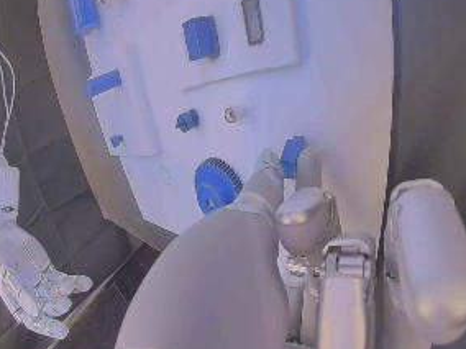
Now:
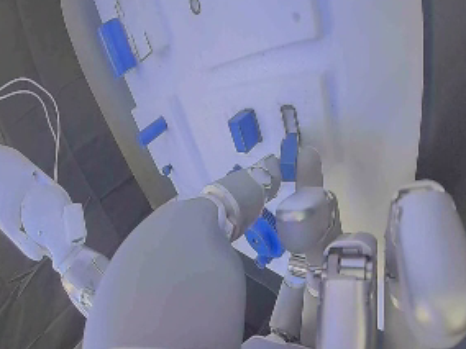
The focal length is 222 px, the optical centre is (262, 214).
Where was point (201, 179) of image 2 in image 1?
[152, 143]
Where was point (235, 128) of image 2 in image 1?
[190, 31]
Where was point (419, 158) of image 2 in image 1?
[393, 31]
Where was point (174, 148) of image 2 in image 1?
[127, 111]
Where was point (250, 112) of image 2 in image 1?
[208, 18]
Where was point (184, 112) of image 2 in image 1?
[140, 59]
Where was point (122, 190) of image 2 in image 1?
[76, 204]
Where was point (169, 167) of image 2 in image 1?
[119, 139]
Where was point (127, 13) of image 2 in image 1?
out of view
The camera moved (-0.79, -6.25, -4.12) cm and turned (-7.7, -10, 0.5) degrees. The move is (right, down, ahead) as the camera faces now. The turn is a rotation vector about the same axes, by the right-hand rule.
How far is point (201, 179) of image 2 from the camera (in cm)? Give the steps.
In image 1: (152, 143)
Lens distortion: too large to triangulate
Depth ≈ 28.2 cm
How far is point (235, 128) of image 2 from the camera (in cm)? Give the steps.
In image 1: (190, 31)
Lens distortion: too large to triangulate
Depth ≈ 15.3 cm
